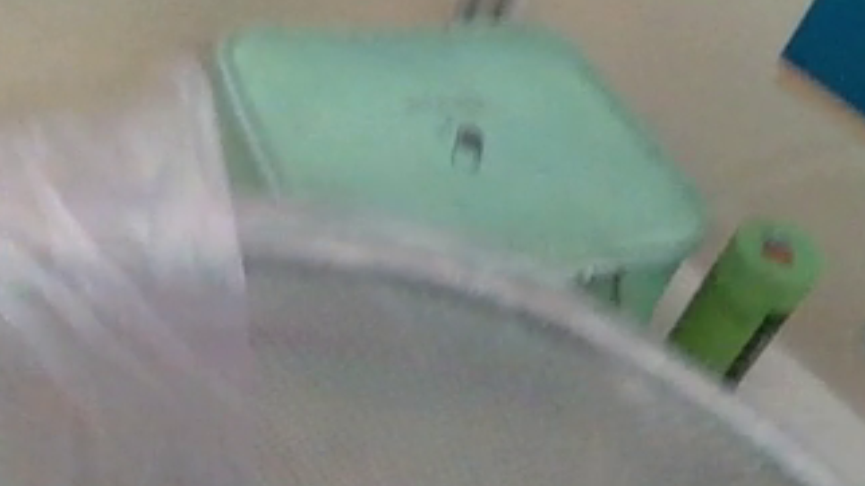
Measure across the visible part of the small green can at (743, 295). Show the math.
Physical size: about 4.8 cm
Opposite edges: (707, 271), (783, 322)
Size in the image = sqrt((783 - 707)^2 + (322 - 271)^2) = 92 px
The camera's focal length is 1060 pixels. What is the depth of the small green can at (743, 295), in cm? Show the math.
Depth = focal length * physical size / size in the image = 1060 * 4.8 / 92 = 55.3 cm
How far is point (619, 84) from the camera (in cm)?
80.6
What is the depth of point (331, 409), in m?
0.262
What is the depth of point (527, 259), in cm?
55.0
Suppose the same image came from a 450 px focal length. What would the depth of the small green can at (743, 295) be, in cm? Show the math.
Depth = focal length * physical size / size in the image = 450 * 4.8 / 92 = 23.5 cm
